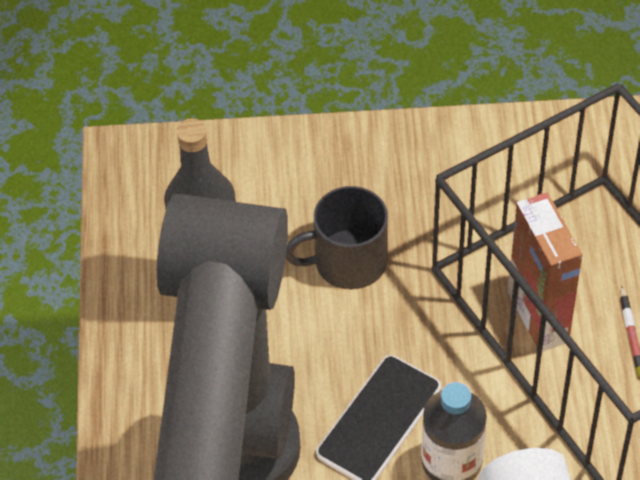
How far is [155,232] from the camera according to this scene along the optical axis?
90.62 inches

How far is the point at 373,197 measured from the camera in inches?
87.54

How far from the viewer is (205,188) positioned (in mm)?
2055

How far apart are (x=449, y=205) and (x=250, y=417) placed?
440 mm

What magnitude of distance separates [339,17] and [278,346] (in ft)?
4.922

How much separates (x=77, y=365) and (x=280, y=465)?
116.9 centimetres

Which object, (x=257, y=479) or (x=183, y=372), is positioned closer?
(x=183, y=372)

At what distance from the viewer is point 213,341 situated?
1761 mm

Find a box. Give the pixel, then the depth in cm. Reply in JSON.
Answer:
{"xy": [545, 265], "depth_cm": 207.2}

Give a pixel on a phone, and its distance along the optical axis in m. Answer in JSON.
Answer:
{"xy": [378, 419], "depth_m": 2.142}

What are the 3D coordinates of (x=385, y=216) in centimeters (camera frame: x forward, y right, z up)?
(220.3, 7.3, 2.6)

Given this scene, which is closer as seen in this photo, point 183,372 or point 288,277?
point 183,372

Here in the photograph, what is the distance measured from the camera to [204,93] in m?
3.516

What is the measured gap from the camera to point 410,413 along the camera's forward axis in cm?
214.6

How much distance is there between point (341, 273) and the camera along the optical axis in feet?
7.300

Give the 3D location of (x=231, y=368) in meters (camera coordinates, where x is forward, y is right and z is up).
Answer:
(1.756, -0.079, -0.114)

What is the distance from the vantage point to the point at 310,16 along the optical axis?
3.614m

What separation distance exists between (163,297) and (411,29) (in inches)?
57.30

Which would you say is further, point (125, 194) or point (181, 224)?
point (125, 194)
